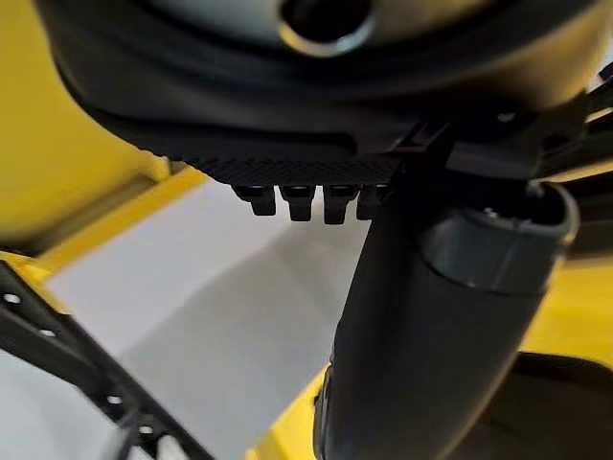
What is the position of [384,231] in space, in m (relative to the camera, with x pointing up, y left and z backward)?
(0.002, -0.014, -0.061)

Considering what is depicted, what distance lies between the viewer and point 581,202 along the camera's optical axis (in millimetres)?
292

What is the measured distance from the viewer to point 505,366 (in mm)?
61

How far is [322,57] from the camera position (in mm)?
44

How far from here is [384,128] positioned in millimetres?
53

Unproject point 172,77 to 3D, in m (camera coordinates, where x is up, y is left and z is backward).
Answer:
(0.026, 0.023, -0.046)

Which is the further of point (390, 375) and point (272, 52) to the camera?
point (390, 375)

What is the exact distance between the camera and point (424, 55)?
4.2 cm

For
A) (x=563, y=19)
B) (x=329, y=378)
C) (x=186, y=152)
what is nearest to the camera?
(x=563, y=19)

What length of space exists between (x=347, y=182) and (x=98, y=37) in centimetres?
5.8

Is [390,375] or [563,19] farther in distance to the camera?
[390,375]

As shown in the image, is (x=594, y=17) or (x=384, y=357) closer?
(x=594, y=17)

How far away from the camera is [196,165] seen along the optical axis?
0.073 meters

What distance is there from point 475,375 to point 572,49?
59 millimetres

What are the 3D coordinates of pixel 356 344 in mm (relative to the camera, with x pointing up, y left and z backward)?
(-25, -9, -71)

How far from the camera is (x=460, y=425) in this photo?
0.226 feet

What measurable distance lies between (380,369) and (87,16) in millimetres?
81

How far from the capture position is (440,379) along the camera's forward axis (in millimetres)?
63

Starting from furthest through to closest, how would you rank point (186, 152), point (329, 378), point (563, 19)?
point (329, 378) → point (186, 152) → point (563, 19)

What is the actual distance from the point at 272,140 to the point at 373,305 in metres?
0.041

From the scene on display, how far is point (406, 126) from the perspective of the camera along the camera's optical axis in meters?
0.053

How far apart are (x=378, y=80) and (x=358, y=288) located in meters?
0.044

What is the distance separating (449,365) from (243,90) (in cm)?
6.6
